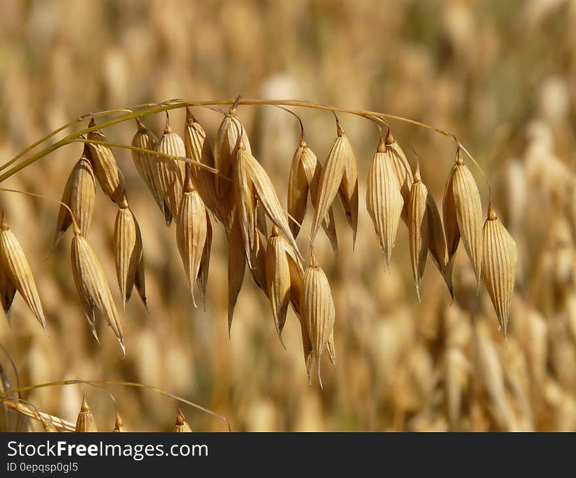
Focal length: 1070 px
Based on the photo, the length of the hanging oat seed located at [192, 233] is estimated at 0.9 inches.
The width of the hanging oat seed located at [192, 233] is 0.2 inches.
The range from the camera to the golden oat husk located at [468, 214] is 7.1 inches.
